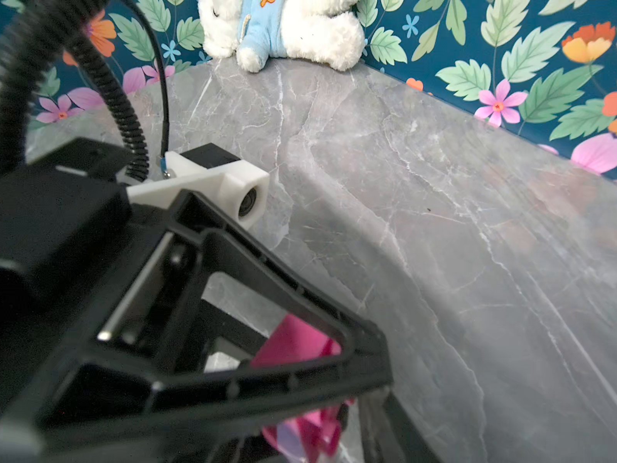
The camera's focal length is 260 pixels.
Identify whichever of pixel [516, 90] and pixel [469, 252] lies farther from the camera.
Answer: The farther one is pixel [516, 90].
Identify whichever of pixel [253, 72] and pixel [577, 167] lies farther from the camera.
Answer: The farther one is pixel [253, 72].
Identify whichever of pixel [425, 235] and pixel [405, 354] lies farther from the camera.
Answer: The farther one is pixel [425, 235].
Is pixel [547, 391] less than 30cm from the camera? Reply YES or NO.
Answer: YES
